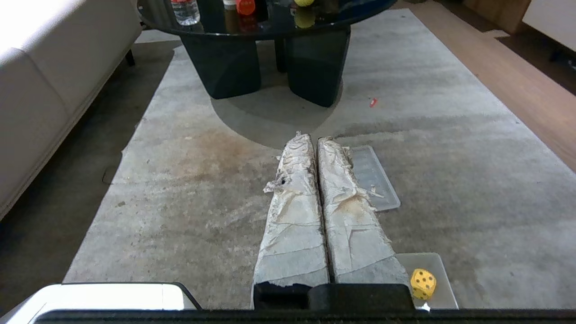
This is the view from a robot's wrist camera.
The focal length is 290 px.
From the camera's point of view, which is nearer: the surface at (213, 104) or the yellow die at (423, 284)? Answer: yellow die at (423, 284)
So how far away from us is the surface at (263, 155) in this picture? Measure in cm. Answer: 105.5
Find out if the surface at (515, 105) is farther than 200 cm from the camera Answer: No.
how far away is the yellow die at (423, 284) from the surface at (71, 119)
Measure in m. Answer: 1.209
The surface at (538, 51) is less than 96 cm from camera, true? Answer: No.
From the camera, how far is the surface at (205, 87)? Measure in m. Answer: 1.284
